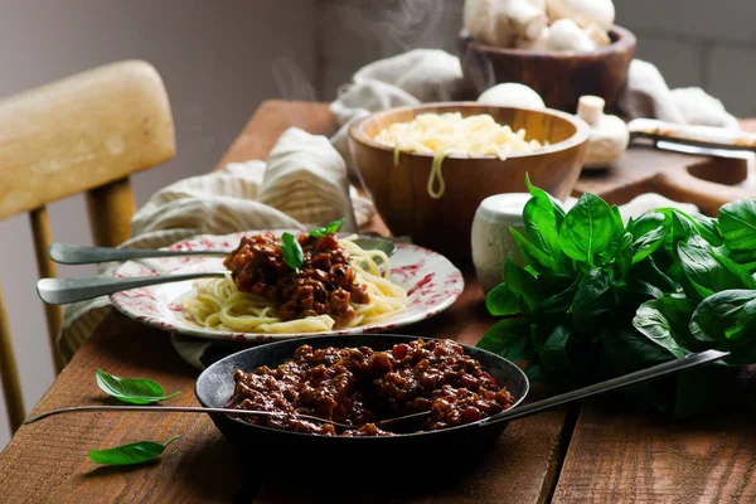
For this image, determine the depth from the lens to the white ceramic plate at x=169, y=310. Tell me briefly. Maybe 46.5 inches.
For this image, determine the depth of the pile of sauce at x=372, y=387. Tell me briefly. Maybe 38.8 inches.
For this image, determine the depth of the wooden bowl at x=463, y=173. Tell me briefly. Maybe 50.5 inches.
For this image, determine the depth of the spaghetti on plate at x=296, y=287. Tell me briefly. Maybe 45.3 inches.
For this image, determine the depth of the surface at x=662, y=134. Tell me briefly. Maybe 64.6 inches.
